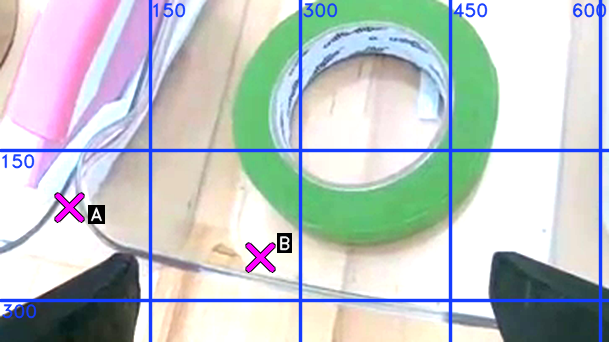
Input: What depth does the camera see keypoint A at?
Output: 28.5 cm.
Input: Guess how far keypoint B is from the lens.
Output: 25.1 cm.
